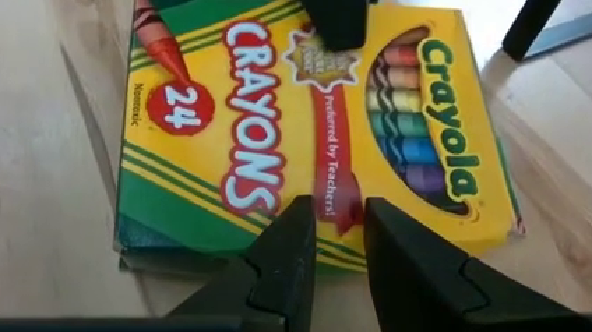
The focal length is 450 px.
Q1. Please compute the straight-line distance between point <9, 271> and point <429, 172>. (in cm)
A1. 10.7 cm.

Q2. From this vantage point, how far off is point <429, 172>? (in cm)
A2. 11.5 cm.

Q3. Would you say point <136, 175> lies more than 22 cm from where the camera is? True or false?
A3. False.

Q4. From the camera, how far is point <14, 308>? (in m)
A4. 0.110 m.

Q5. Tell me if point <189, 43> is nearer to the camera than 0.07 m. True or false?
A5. False.

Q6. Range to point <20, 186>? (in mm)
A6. 123 mm.

